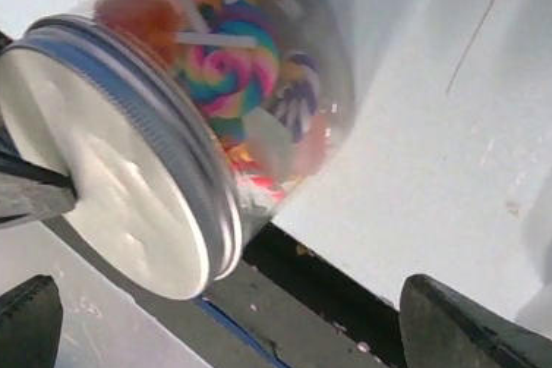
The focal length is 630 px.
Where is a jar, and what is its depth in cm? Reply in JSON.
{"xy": [176, 96], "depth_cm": 14.0}
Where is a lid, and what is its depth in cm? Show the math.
Position in the image: (98, 125)
Edge pixels: (26, 34), (218, 275)
Size in the image = √((218 − 26)² + (275 − 34)²) = 308 px
Physical size ≈ 7.5 cm
Depth = focal length × physical size ÷ size in the image = 630 × 7.5 ÷ 308 = 15.3 cm
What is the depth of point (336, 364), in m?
0.276
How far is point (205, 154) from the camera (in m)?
0.143
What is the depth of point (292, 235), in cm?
24.2
